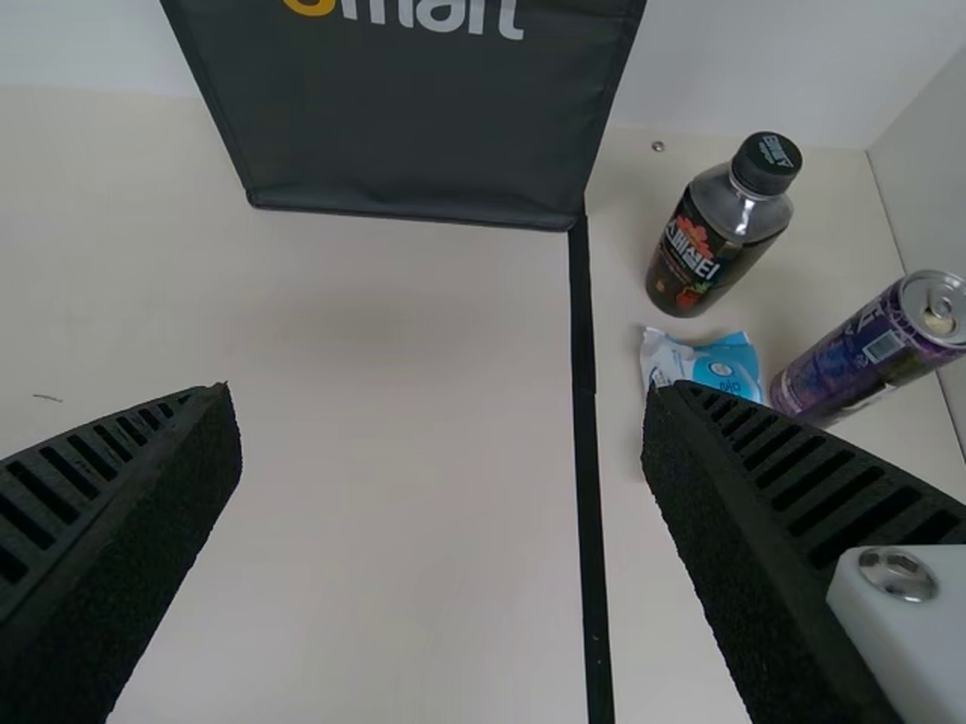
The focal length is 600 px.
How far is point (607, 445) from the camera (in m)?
0.455
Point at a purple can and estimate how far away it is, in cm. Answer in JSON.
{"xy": [868, 358], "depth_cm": 38.2}
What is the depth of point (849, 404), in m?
0.425
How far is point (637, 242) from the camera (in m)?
0.541
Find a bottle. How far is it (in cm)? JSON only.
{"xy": [719, 228], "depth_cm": 40.7}
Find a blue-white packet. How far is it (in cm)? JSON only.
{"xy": [702, 362], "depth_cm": 43.2}
